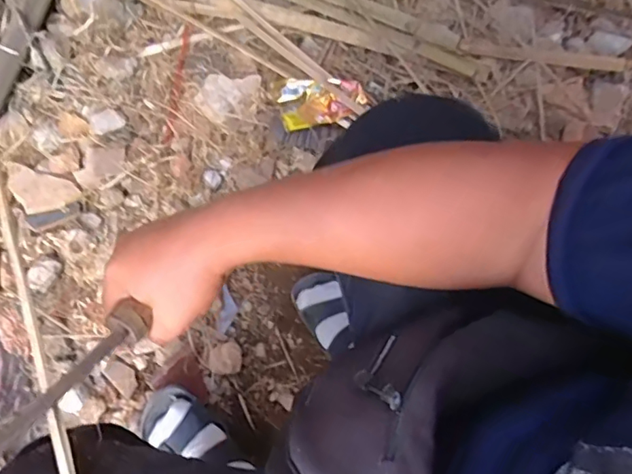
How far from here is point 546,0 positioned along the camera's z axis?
0.95 meters

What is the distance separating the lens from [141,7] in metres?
0.97

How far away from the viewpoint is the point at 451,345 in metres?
0.31

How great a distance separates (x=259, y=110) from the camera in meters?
0.89

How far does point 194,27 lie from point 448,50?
1.452ft

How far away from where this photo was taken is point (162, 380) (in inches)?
28.42

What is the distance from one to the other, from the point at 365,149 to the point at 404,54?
0.48 m

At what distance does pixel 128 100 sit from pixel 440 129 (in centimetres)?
58.9

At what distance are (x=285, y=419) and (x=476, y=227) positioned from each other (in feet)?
1.70

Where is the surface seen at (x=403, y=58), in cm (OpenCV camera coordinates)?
(14.2, -30.1, 93.1)

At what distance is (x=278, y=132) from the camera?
2.936ft

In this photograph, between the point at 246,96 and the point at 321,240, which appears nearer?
the point at 321,240

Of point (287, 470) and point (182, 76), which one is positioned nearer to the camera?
point (287, 470)

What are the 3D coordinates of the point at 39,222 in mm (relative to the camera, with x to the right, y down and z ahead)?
(-435, -24, 777)

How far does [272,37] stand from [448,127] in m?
0.52

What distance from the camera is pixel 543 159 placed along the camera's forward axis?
1.129 ft

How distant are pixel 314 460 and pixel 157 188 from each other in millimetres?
632

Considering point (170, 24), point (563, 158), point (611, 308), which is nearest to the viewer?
point (611, 308)

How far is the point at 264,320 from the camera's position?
809mm

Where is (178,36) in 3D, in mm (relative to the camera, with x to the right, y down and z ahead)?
(-256, -366, 957)

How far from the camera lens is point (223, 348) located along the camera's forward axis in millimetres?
764

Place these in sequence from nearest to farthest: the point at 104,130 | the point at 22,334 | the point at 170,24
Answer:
1. the point at 22,334
2. the point at 104,130
3. the point at 170,24

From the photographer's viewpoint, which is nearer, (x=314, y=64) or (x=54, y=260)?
(x=54, y=260)
